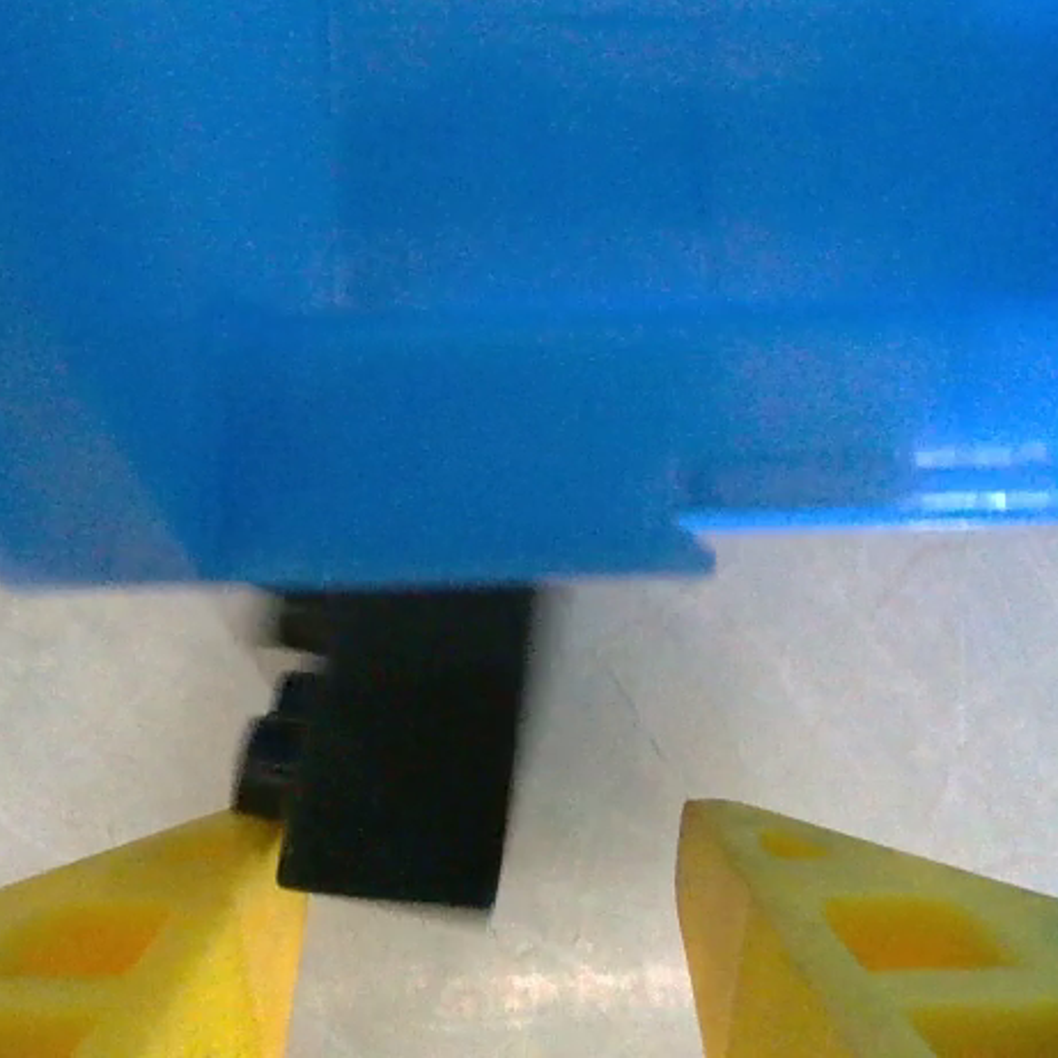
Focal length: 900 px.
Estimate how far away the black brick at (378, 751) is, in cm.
7.8
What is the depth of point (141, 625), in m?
0.106
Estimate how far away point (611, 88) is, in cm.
10.1
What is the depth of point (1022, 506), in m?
0.108
